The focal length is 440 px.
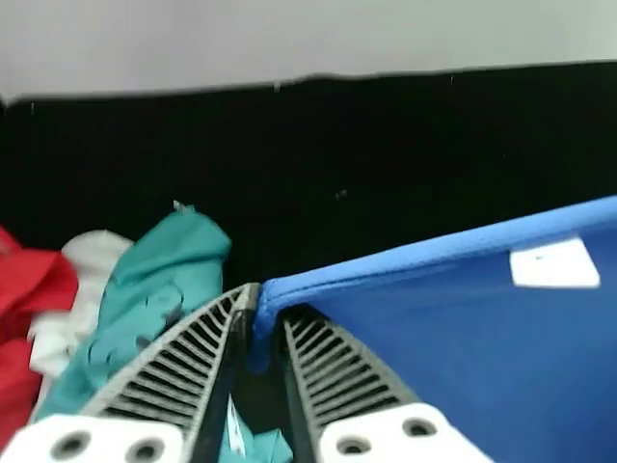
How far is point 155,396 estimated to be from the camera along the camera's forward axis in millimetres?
85

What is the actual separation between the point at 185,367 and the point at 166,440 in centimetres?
2.3

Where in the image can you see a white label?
(553, 262)

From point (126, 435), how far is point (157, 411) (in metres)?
0.011

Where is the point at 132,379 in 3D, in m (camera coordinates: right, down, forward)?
(-0.033, 0.030, 0.087)

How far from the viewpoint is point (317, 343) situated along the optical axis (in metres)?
0.102

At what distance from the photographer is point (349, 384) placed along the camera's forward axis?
8.9cm

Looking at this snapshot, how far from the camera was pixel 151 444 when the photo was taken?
7.0 cm

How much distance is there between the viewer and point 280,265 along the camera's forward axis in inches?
16.04

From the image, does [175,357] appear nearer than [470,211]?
Yes

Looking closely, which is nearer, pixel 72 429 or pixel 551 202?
pixel 72 429

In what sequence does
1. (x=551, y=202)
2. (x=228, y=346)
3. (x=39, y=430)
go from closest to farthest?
(x=39, y=430) → (x=228, y=346) → (x=551, y=202)

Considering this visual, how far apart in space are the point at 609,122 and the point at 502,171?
3.75 inches

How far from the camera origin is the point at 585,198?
0.347 meters

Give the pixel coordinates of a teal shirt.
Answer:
(145, 299)

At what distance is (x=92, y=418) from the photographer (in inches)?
2.95

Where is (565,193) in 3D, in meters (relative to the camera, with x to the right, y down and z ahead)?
(0.216, -0.026, 0.355)

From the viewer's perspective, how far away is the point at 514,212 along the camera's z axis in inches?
14.26

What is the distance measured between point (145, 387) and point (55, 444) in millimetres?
19
